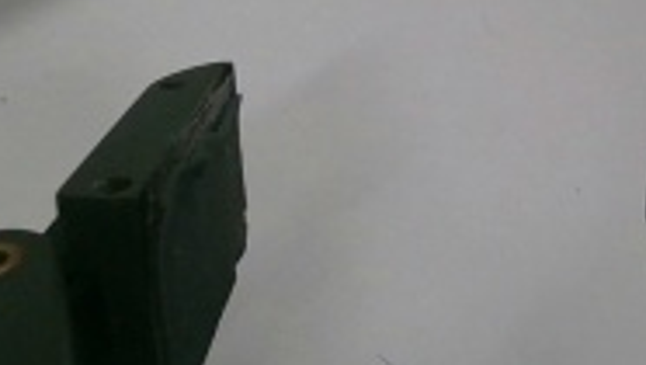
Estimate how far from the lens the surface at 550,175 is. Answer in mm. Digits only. 179
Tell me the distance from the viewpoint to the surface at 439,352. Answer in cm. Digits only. 15.5
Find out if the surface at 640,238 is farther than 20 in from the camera No
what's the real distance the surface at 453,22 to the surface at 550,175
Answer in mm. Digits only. 46
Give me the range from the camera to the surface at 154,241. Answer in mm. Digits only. 77
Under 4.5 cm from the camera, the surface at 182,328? No
